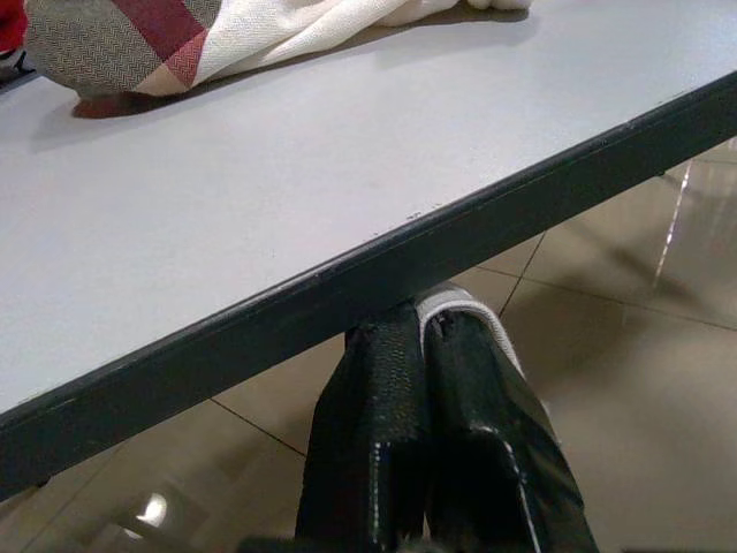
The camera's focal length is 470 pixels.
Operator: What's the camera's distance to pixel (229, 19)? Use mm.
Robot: It's 164 mm away.
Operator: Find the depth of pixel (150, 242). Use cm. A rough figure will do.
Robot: Estimated at 11 cm.
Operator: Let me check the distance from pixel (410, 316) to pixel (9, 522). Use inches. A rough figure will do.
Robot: I'd say 50 in.
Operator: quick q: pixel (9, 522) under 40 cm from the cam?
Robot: no
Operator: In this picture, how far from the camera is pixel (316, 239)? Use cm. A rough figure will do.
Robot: I'd say 9 cm.
